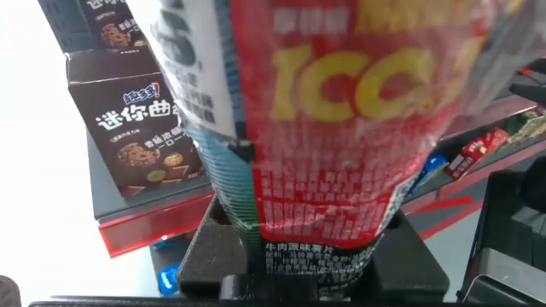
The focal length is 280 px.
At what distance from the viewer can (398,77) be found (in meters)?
0.040

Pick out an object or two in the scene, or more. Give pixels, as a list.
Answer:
- can (342, 128)
- brown box (140, 128)

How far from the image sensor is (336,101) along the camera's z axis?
42 millimetres
